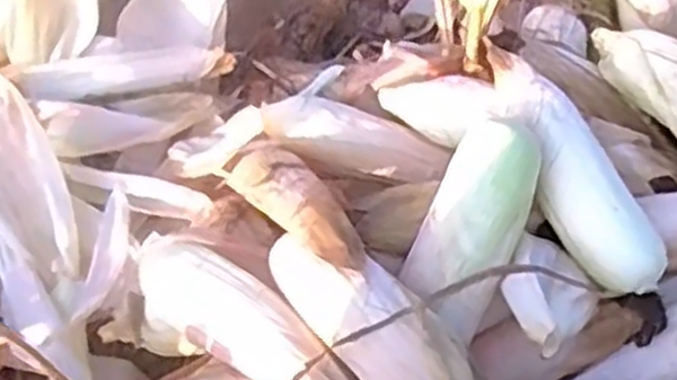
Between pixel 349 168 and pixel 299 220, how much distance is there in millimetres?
125

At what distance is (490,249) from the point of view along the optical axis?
25.04 inches

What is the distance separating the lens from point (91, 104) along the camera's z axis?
2.826ft

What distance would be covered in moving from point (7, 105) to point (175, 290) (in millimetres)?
244

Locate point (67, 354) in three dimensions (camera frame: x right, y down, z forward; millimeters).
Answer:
(-216, 131, 712)

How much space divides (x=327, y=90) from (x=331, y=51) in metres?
0.167

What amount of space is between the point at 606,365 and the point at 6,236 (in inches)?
20.06

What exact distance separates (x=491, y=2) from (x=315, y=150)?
199 mm

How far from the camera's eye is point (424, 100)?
78.9 cm

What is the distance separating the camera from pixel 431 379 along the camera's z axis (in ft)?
1.801

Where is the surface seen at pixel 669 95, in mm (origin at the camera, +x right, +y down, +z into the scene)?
(284, -81, 744)

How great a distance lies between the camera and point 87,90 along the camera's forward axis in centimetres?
86.5

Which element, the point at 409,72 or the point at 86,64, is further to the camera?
the point at 86,64

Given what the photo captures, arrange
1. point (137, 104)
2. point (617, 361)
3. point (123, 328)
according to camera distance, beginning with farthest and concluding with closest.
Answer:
point (137, 104) → point (123, 328) → point (617, 361)

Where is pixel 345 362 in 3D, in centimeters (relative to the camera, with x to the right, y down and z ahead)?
(0.5, 11.3, 58.0)

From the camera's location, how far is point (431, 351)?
1.824ft

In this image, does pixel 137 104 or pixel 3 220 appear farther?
pixel 137 104

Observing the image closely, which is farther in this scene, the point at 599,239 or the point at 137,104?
the point at 137,104

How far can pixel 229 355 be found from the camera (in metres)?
0.644

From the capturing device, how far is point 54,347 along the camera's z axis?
0.710 m

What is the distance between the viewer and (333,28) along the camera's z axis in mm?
1000

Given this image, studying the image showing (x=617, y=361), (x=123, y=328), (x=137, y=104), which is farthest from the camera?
(x=137, y=104)
